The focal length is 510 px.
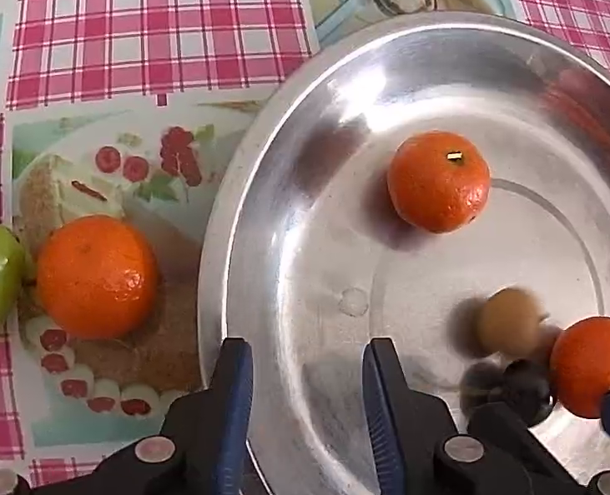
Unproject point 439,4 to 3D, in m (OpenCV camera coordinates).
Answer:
(0.065, -0.117, 0.222)

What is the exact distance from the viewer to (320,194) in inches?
7.12

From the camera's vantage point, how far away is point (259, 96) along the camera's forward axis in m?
0.189

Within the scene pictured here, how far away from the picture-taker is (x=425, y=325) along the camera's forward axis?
0.184m

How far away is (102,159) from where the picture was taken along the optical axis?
6.71 inches

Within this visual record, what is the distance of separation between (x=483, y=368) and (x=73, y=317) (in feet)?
0.480

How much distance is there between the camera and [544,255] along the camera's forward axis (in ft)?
0.666

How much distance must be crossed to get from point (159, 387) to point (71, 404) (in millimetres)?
31

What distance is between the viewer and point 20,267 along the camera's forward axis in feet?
0.454

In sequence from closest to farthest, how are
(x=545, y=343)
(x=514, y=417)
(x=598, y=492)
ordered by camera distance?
(x=598, y=492) < (x=514, y=417) < (x=545, y=343)

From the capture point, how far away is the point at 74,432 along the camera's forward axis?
14.8cm

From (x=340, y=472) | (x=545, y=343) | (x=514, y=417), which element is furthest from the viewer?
(x=545, y=343)

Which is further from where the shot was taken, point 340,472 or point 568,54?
point 568,54

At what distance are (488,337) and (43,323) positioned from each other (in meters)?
0.159

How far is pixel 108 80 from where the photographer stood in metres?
0.177

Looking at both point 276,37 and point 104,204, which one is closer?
point 104,204

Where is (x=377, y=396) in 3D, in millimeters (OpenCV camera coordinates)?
(15, 31, 102)

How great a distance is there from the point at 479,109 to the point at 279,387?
140 millimetres

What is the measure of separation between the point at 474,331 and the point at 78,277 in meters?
0.141

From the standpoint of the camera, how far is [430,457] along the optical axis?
8.1 centimetres

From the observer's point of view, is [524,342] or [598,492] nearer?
[598,492]

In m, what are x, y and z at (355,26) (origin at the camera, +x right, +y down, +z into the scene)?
(0.022, -0.096, 0.208)

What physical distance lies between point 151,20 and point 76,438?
0.161 meters
